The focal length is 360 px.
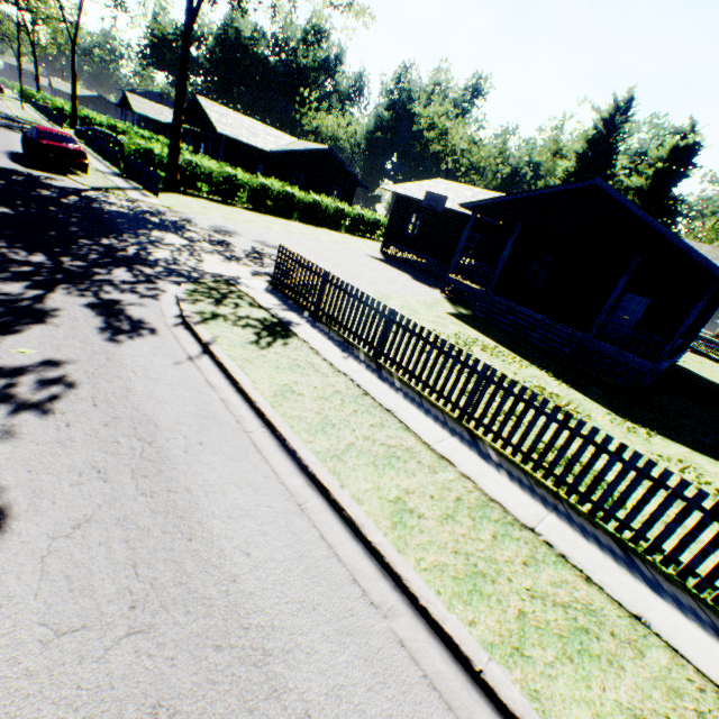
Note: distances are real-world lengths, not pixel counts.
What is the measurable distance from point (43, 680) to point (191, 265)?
9840 mm

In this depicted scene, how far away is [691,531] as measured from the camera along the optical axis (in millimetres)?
4668

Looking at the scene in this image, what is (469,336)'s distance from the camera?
13.3 meters

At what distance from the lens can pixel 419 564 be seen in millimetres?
3693

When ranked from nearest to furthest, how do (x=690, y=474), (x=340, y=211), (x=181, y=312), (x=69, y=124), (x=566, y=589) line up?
(x=566, y=589), (x=181, y=312), (x=690, y=474), (x=340, y=211), (x=69, y=124)

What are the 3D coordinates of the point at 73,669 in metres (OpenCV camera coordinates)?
(-1.84, 1.99, 2.31)

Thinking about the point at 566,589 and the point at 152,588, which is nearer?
the point at 152,588

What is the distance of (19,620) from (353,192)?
4261cm

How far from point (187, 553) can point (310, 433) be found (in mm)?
2177

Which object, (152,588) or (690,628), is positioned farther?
(690,628)

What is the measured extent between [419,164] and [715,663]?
8864 cm

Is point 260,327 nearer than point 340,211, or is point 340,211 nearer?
point 260,327

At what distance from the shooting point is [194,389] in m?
5.34

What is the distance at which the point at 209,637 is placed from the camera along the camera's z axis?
268 cm

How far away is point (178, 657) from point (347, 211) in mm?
35341

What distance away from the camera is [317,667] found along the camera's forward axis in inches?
107

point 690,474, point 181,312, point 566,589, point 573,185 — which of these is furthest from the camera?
point 573,185

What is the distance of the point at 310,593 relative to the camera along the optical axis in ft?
10.5

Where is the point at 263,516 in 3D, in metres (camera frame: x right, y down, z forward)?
(-1.01, 1.64, 3.77)

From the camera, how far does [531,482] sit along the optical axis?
18.7 ft

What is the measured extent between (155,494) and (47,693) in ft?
5.16

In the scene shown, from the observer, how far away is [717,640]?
4.02 m

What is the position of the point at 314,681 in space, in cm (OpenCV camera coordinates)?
(-33, 237, 265)
